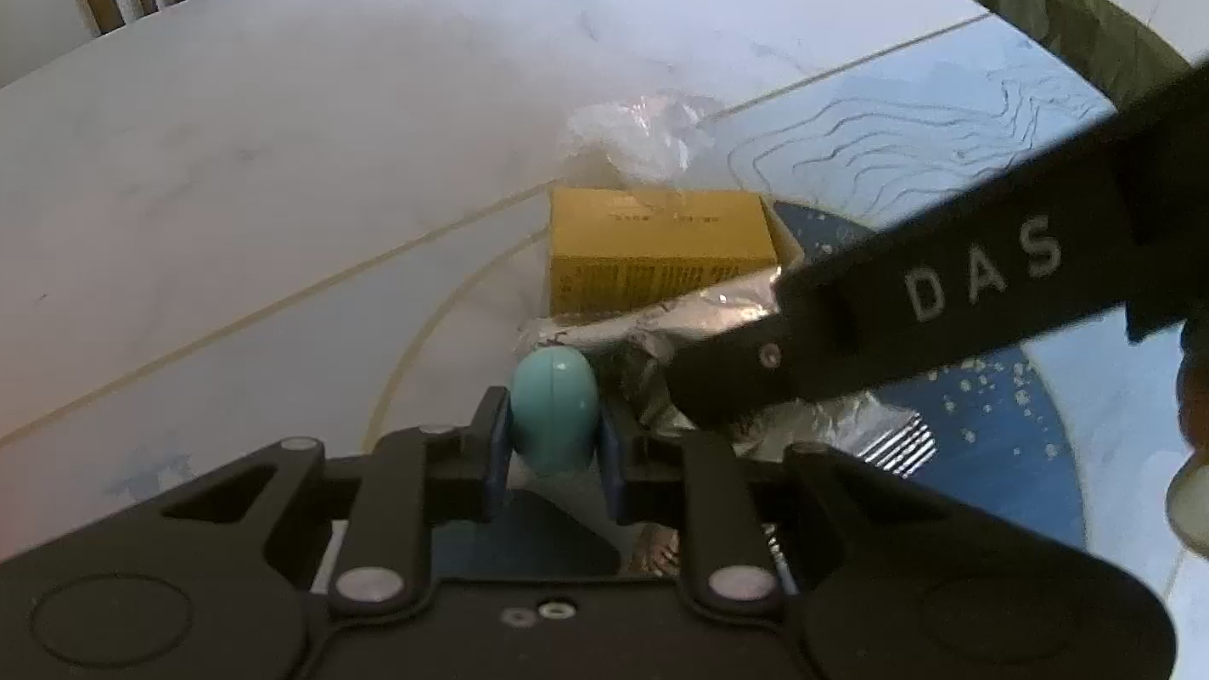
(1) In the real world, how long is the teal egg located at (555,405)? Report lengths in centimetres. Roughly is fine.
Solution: 3 cm
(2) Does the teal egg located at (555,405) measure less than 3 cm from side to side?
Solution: yep
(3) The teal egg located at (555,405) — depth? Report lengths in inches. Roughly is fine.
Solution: 5 in
